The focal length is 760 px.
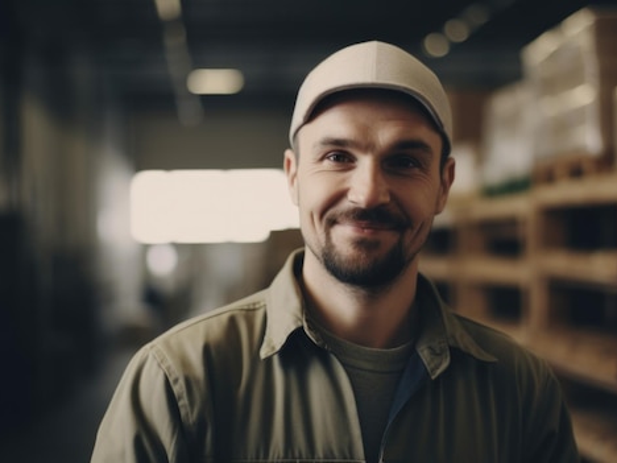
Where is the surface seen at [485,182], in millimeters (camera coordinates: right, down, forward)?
(1420, -391, 6048)

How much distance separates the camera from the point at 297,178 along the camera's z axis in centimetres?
220

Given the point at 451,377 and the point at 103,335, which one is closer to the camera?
the point at 451,377

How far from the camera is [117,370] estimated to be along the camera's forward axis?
1223 centimetres

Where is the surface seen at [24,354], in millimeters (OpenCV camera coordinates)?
(-3349, 1447, 9119)

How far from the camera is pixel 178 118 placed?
21530mm

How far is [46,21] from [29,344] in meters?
4.99

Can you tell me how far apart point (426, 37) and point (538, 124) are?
1019cm

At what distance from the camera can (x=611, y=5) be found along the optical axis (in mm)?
11773

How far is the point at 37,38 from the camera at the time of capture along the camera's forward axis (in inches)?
441

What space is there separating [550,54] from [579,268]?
4.42 feet

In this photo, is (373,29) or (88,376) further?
(373,29)

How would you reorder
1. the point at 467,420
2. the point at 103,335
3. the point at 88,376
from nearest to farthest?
the point at 467,420
the point at 88,376
the point at 103,335

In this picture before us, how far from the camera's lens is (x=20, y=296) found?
9.02 m

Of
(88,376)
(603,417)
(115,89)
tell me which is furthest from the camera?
(115,89)

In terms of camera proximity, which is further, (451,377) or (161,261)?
(161,261)

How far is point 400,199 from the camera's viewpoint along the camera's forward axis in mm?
2010

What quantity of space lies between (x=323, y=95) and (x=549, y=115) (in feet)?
9.79

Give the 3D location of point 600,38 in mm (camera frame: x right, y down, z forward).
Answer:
(1592, -1050, 4095)

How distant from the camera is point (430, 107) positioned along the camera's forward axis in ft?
6.60

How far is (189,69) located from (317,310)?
15161 millimetres

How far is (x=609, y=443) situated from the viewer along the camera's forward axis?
3.79 m

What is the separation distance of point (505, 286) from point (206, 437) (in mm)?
4992
